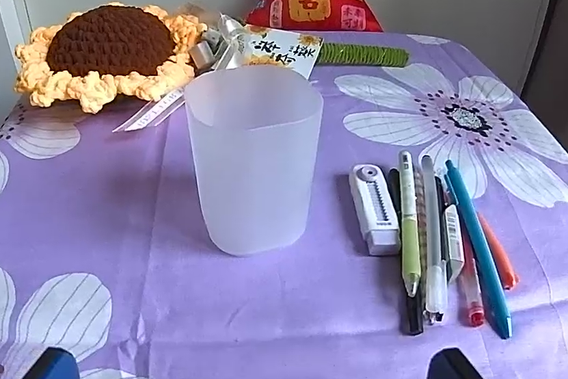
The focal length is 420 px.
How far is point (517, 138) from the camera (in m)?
0.361
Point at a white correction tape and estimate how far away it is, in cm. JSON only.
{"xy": [373, 211], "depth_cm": 26.9}
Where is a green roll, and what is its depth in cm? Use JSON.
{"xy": [361, 55], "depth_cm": 43.1}
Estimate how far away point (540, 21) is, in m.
0.696
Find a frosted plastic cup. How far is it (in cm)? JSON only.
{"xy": [253, 158], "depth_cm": 20.7}
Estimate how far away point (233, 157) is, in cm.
20.5
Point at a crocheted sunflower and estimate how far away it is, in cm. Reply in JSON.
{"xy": [106, 57], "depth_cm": 34.1}
